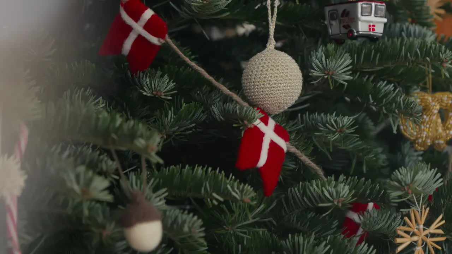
- Before I go further, how long is the felted acorn ornament seen at (142, 224)? A rough figure will do.
- 50 millimetres.
- nearer the camera? the brown felt acorn cap seen at (138, 211) or the red and white danish flag ornament seen at (263, 150)
- The brown felt acorn cap.
- What's the grasp width for the felted acorn ornament seen at (142, 224)? A rough figure will do.
- 31 millimetres.
- How wide must the gripper open to fit around the crocheted gold bauble seen at (272, 80)? A rough figure will do.
- 65 millimetres.
- Nearer to camera: the red and white striped candy cane seen at (13, 198), or the crocheted gold bauble seen at (272, 80)?
- The red and white striped candy cane.
- The brown felt acorn cap seen at (138, 211) less wide than 70 millimetres? Return a boolean.
- True
- What's the grasp width for the red and white danish flag ornament seen at (263, 150)? A rough figure will do.
- 51 millimetres.
